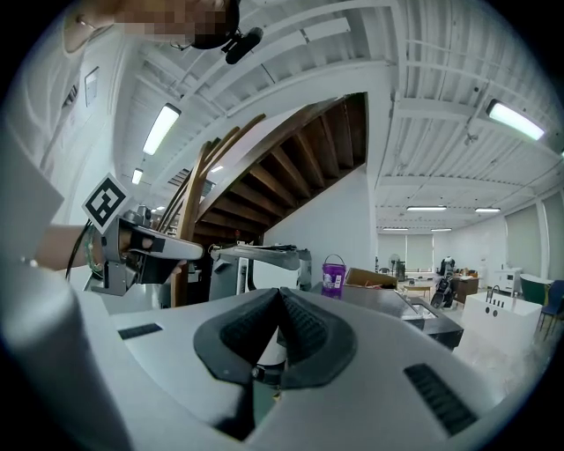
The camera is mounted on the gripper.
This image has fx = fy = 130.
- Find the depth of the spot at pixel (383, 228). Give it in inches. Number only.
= 184.4
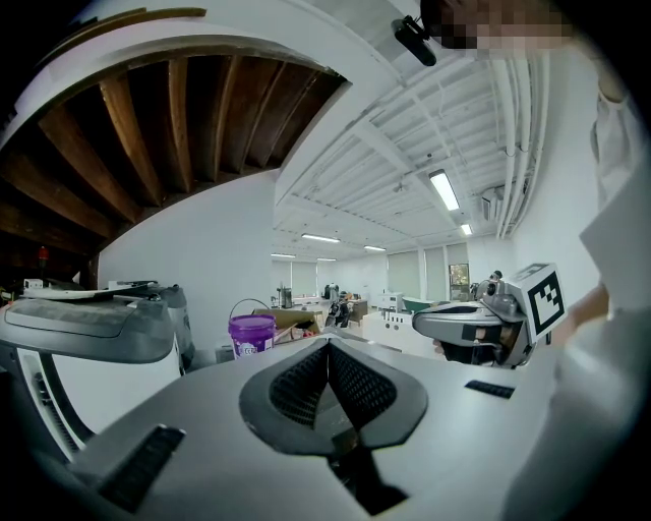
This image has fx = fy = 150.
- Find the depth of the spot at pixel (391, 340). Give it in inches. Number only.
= 111.1
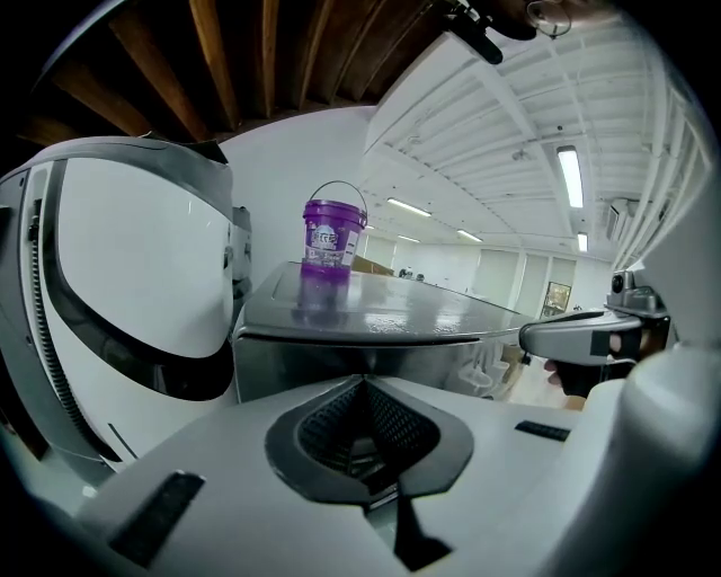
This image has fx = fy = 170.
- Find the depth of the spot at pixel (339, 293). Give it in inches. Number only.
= 7.9
